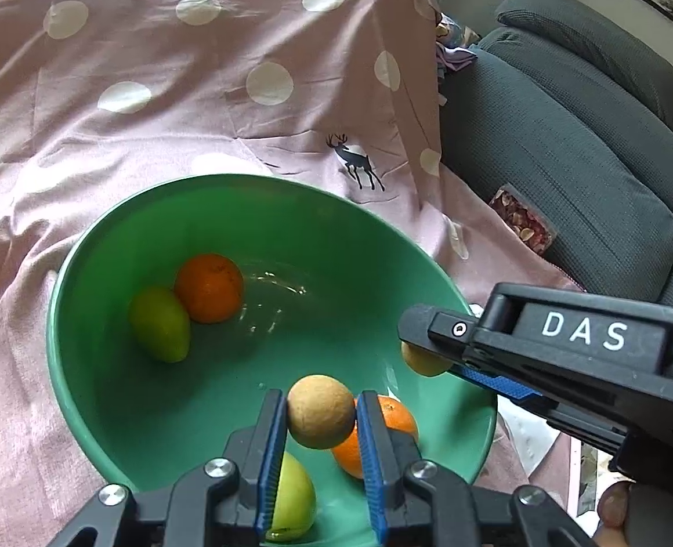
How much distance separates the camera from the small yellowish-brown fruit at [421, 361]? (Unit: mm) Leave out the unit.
144
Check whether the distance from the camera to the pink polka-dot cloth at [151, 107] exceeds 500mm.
no
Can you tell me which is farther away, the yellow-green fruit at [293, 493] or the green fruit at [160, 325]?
green fruit
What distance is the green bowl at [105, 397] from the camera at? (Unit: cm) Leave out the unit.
13.2
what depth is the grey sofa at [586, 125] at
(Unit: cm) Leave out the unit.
59.8
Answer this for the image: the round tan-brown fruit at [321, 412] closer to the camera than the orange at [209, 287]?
yes
